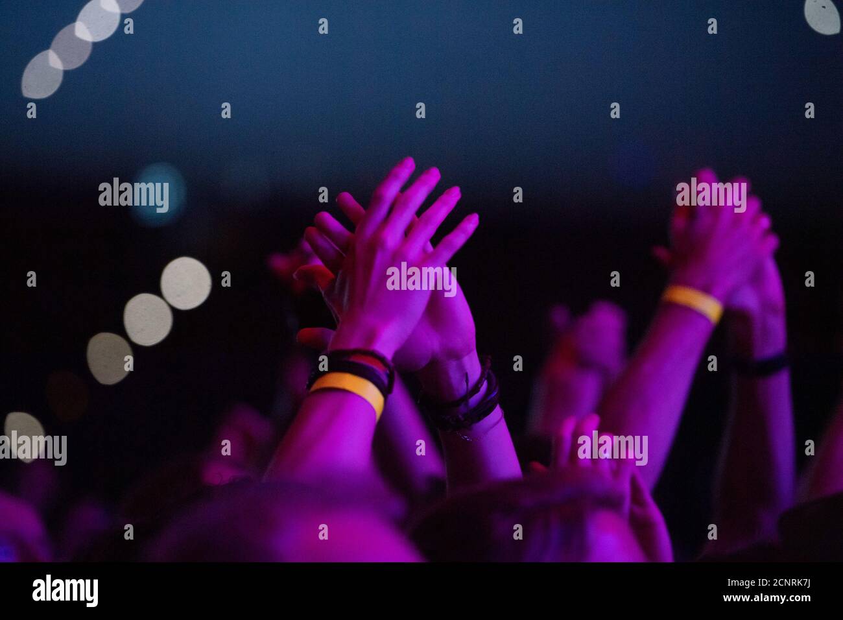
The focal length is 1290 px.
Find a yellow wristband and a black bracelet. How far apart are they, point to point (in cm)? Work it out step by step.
Yellow wristband: pixel (353, 388), depth ≈ 119.0 cm
Black bracelet: pixel (355, 371), depth ≈ 119.9 cm
Gap in the image plane ≈ 1.5 cm
Depth gap = 119.9 - 119.0 = 0.9 cm
Distance = √(gap in the image plane² + depth gap²) = √(1.5² + 0.9²) = 1.7 cm
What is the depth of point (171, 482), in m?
1.543
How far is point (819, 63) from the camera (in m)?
1.590
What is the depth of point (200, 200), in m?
1.570
